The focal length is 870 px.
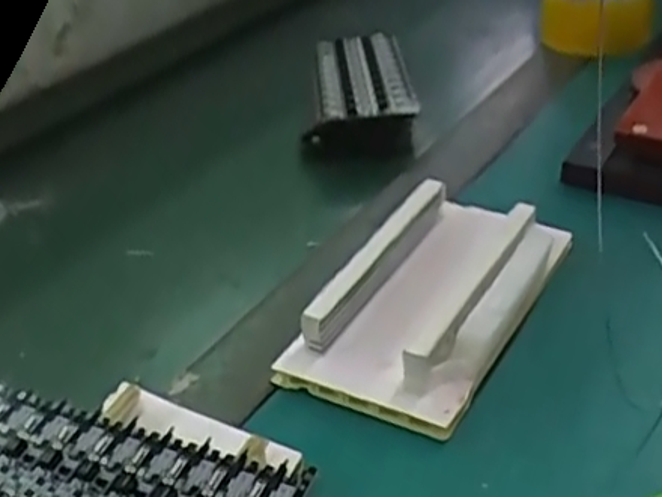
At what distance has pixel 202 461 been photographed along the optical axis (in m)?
0.31

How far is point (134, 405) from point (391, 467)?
11.8 centimetres

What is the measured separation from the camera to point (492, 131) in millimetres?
683

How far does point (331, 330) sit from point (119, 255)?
20.5 cm

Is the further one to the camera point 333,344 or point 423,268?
point 423,268

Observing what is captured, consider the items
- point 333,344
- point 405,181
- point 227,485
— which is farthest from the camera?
point 405,181

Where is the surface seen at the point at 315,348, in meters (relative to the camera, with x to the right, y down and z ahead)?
(-0.008, 0.048, 0.420)

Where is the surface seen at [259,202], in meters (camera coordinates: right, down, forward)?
(-0.048, -0.031, 0.581)

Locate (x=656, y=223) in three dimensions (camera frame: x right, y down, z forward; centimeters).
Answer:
(18.9, -1.4, 49.7)

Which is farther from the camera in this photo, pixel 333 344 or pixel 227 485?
pixel 333 344

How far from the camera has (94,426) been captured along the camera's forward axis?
330mm

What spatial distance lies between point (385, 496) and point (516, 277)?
12.6 centimetres

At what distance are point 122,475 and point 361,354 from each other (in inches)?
5.68

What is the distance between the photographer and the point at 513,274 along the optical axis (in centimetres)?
41.9

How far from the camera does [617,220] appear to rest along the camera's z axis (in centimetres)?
51.1

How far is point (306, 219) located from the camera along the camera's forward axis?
57.4cm

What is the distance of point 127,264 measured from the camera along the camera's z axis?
566 mm

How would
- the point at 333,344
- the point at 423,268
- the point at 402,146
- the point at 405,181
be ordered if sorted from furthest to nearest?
the point at 402,146 → the point at 405,181 → the point at 423,268 → the point at 333,344

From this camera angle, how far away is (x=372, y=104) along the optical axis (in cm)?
63.1

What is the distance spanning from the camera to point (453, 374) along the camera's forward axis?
1.303 ft

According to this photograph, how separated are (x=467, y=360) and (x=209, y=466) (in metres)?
0.14

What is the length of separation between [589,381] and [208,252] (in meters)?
0.25

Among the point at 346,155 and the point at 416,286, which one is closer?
the point at 416,286
